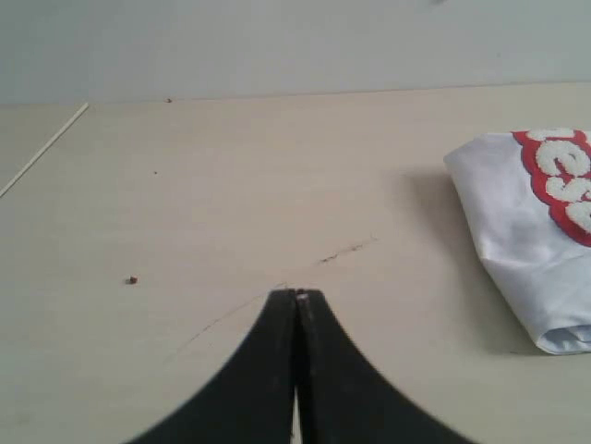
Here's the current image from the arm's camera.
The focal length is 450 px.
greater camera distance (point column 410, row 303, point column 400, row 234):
Point column 400, row 234.
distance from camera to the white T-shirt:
36.7cm.
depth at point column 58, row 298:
36.6cm.
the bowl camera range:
Not in view.
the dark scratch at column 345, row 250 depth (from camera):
39.1cm.
